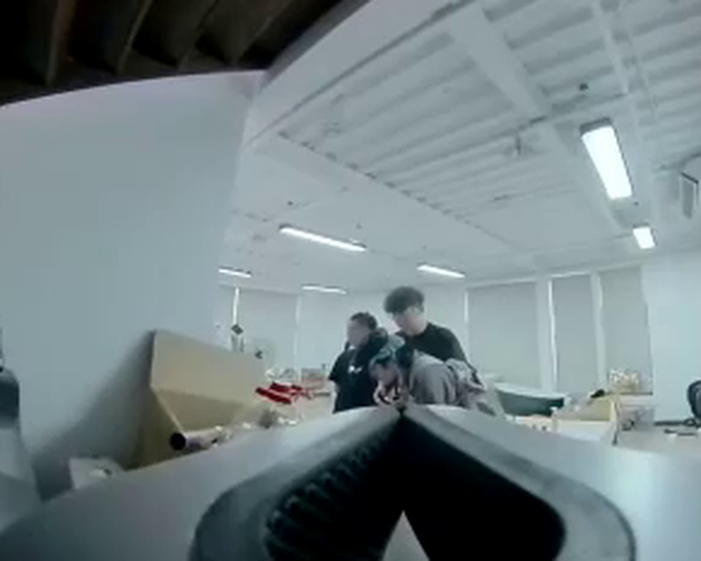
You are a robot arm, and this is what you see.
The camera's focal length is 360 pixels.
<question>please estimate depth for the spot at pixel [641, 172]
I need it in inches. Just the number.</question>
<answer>94.8</answer>
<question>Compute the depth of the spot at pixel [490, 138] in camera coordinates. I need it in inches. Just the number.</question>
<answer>93.1</answer>
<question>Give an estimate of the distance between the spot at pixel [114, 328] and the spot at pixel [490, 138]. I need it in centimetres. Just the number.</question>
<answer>251.5</answer>
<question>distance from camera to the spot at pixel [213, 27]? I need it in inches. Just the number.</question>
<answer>52.5</answer>
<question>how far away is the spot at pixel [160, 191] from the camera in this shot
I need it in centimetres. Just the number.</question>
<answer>146.4</answer>
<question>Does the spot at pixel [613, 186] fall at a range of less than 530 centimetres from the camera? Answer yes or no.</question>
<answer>Yes.</answer>
